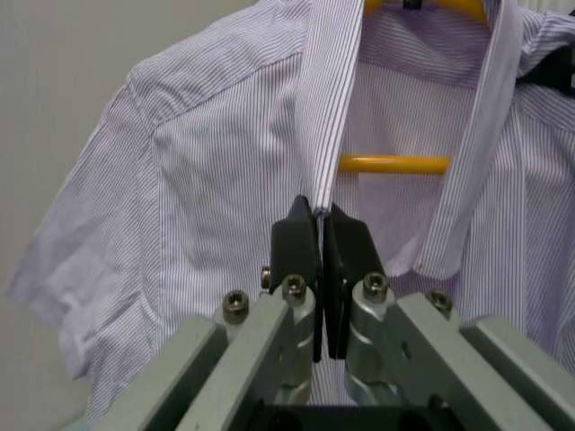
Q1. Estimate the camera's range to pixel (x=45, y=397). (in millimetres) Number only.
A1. 470

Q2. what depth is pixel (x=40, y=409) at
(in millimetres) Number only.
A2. 468

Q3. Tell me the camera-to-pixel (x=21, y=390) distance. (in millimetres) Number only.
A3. 446

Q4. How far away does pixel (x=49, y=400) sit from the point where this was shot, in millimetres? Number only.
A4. 475

